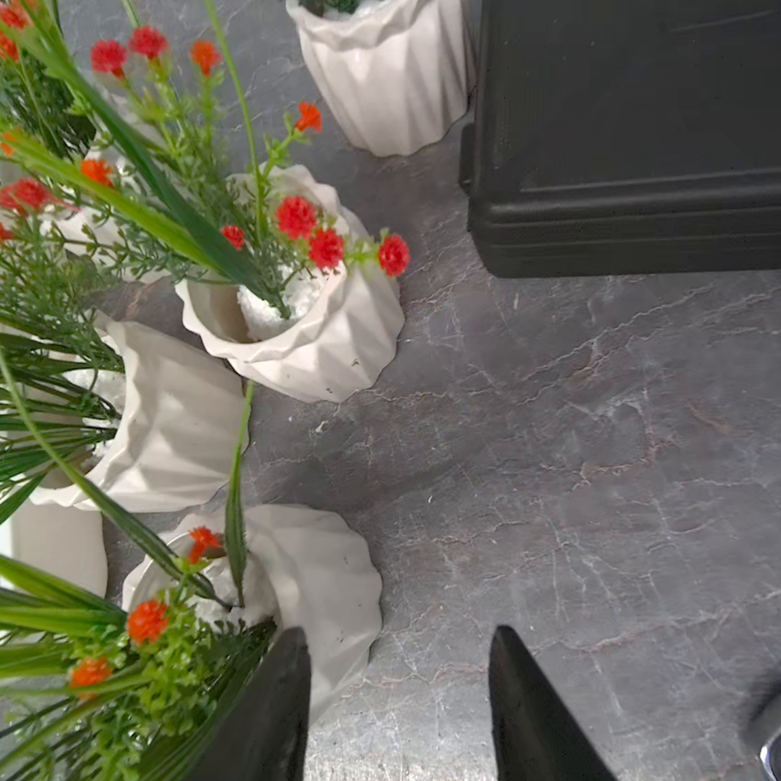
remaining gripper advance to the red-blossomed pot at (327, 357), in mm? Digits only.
131

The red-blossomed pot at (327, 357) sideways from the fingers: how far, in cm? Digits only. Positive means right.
-3.5

